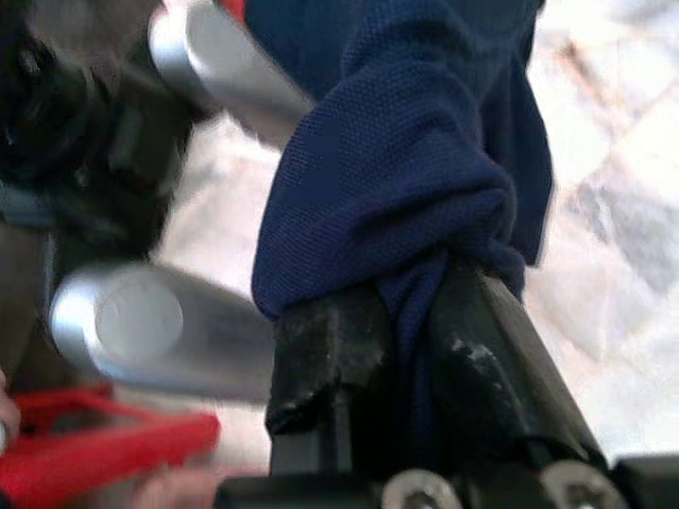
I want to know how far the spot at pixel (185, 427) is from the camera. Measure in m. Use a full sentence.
In this image, the depth of the spot at pixel (185, 427) is roughly 0.842 meters.
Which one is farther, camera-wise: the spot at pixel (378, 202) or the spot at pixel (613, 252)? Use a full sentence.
Comparing the spot at pixel (378, 202) with the spot at pixel (613, 252), the object at greater depth is the spot at pixel (613, 252).
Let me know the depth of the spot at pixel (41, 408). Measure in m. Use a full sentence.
By my estimate, the spot at pixel (41, 408) is 0.859 meters from the camera.
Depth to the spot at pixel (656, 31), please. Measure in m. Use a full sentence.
The spot at pixel (656, 31) appears at a camera distance of 0.957 meters.
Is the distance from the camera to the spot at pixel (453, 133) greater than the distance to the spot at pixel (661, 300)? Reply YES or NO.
NO
